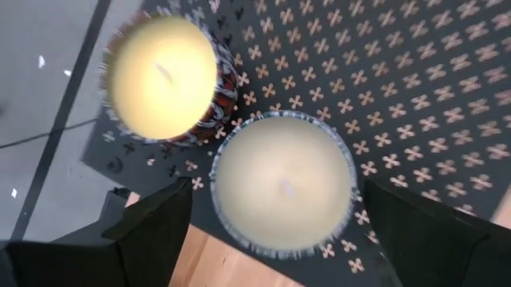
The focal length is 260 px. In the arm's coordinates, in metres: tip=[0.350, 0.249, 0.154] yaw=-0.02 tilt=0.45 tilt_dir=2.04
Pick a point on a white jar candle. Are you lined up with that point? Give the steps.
White jar candle: pixel (284, 187)
Spot straight below the gripper: (281, 190)
Offset right in the picture ~ 0.002 m
Offset up in the picture ~ 0.002 m
Picture right, in the arm's axes = (cos(yaw), sin(yaw)) = (cos(-0.02), sin(-0.02)) = (1.000, -0.020)
Picture up, in the arm's axes = (-sin(yaw), cos(yaw)) = (0.020, 1.000)
Move = offset right * picture right + offset up * picture up = 0.002 * (1.000, -0.020) + 0.002 * (0.020, 1.000) = (0.002, 0.002) m
Goal = tip + move = (0.350, 0.249) + (0.002, 0.002) = (0.352, 0.251) m
Distance to move = sqrt(0.002**2 + 0.002**2) = 0.003 m
Lined up (within 0.02 m)? 0.003 < 0.02, so yes
